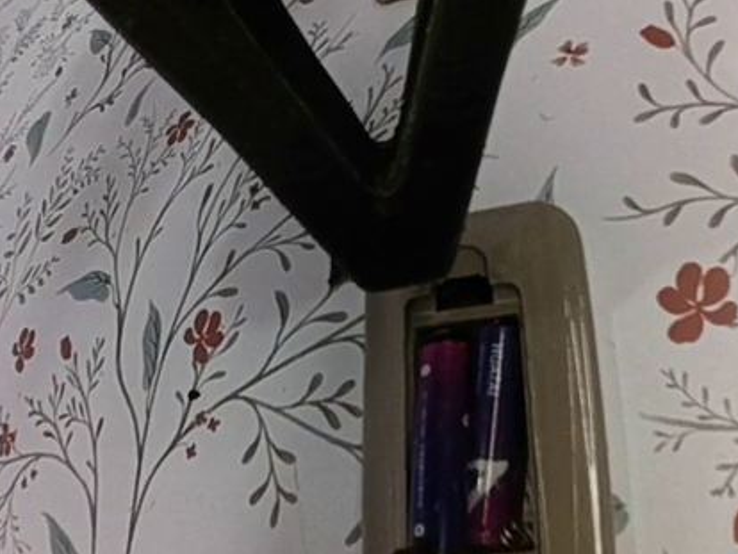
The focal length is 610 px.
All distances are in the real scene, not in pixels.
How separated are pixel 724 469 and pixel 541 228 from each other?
63 mm

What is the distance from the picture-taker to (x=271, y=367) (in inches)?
6.25

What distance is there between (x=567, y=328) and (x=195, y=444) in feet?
0.346

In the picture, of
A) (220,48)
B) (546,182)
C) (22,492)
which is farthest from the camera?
(22,492)

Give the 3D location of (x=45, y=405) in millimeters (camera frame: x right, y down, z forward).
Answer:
(-116, 45, 194)

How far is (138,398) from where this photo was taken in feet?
0.576

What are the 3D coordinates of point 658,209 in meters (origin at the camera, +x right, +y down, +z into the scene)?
(0.067, -0.016, 0.130)

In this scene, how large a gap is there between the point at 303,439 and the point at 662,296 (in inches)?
3.59

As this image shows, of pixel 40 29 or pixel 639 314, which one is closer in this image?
pixel 639 314

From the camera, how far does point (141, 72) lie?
0.823 ft

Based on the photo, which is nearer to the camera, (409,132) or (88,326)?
(409,132)

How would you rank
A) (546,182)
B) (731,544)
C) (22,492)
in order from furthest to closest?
(22,492) → (546,182) → (731,544)

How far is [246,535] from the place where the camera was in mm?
143

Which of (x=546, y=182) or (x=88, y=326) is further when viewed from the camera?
(x=88, y=326)

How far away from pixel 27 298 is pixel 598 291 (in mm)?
212

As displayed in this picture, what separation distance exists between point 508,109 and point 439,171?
0.286ft

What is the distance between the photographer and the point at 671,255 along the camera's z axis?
0.125m

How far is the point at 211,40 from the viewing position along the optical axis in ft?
0.219

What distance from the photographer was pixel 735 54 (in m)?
0.135

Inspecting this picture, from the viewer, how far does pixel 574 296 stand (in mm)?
115

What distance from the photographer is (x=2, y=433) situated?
200 mm

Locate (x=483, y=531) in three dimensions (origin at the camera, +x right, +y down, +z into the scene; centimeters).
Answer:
(1.9, 4.5, 10.0)
